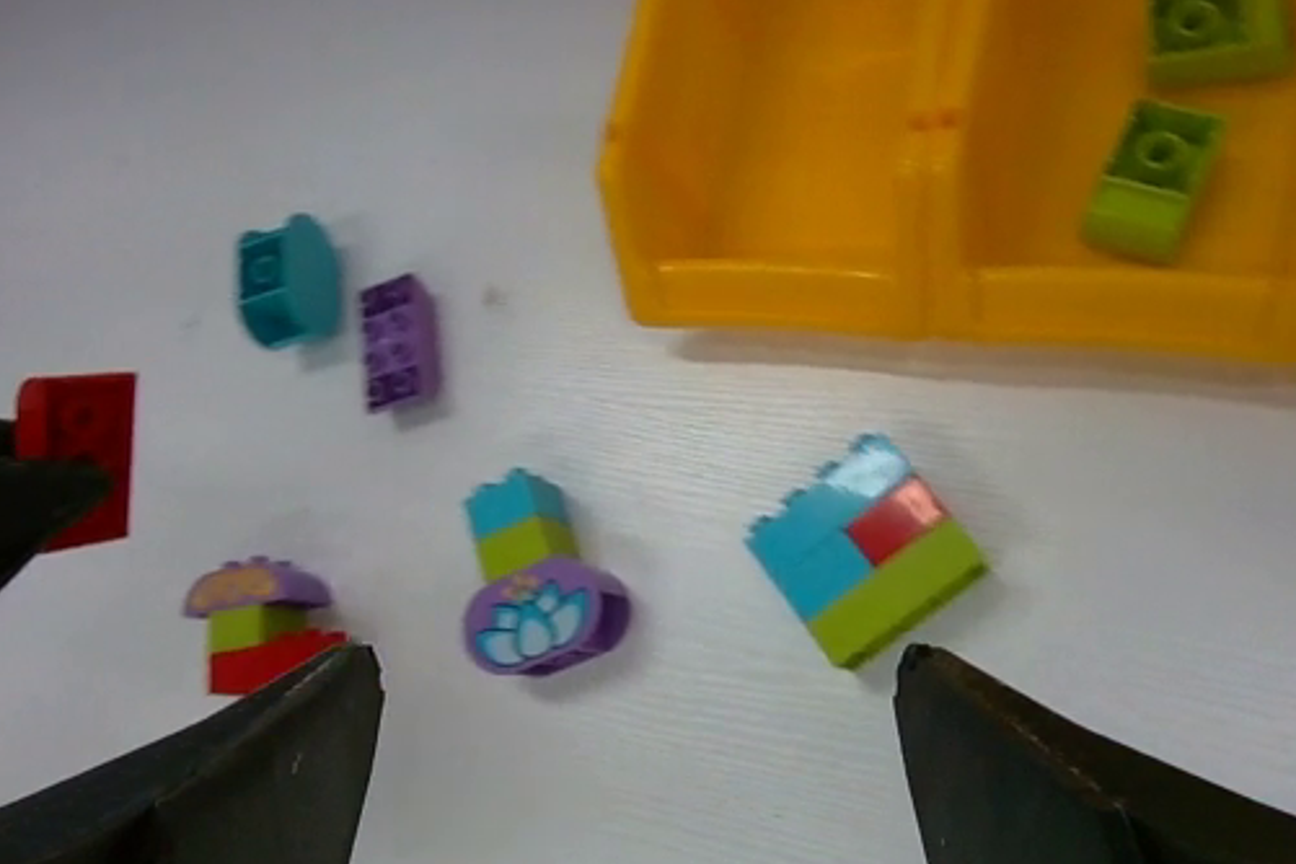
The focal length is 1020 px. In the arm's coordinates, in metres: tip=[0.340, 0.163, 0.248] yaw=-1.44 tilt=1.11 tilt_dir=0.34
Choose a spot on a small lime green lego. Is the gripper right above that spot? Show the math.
Small lime green lego: at (1149, 190)
Spot straight below the gripper: (905, 712)
Gap right in the image ≈ 0.097 m
Gap up in the image ≈ 0.172 m
Image right, in the arm's axes = (cos(yaw), sin(yaw)) = (cos(-1.44), sin(-1.44)) = (0.130, -0.991)
Image up, in the arm's axes = (-sin(yaw), cos(yaw)) = (0.991, 0.130)
Move = gap right · image right + gap up · image up = 0.097 · (0.130, -0.991) + 0.172 · (0.991, 0.130) = (0.183, -0.074) m
New position = tip + move = (0.340, 0.163) + (0.183, -0.074) = (0.523, 0.089) m
Length of the move = √(0.183² + (-0.074)²) = 0.197 m
Lined up (within 0.02 m)? 0.197 ≥ 0.02, so no
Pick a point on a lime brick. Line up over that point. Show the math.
Lime brick: at (942, 560)
Spot straight below the gripper: (905, 712)
Gap right in the image ≈ 0.020 m
Gap up in the image ≈ 0.050 m
Image right, in the arm's axes = (cos(yaw), sin(yaw)) = (cos(-1.44), sin(-1.44)) = (0.130, -0.991)
Image up, in the arm's axes = (-sin(yaw), cos(yaw)) = (0.991, 0.130)
Move = gap right · image right + gap up · image up = 0.020 · (0.130, -0.991) + 0.050 · (0.991, 0.130) = (0.052, -0.013) m
New position = tip + move = (0.340, 0.163) + (0.052, -0.013) = (0.392, 0.150) m
Length of the move = √(0.052² + (-0.013)²) = 0.054 m
Already lined up (within 0.02 m)? 0.054 ≥ 0.02, so no
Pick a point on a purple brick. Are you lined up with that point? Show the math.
Purple brick: at (397, 309)
Spot straight below the gripper: (905, 712)
Gap right in the image ≈ -0.215 m
Gap up in the image ≈ 0.186 m
Image right, in the arm's axes = (cos(yaw), sin(yaw)) = (cos(-1.44), sin(-1.44)) = (0.130, -0.991)
Image up, in the arm's axes = (-sin(yaw), cos(yaw)) = (0.991, 0.130)
Move = gap right · image right + gap up · image up = -0.215 · (0.130, -0.991) + 0.186 · (0.991, 0.130) = (0.156, 0.237) m
New position = tip + move = (0.340, 0.163) + (0.156, 0.237) = (0.496, 0.400) m
Length of the move = √(0.156² + 0.237²) = 0.284 m
Lined up (within 0.02 m)? 0.284 ≥ 0.02, so no
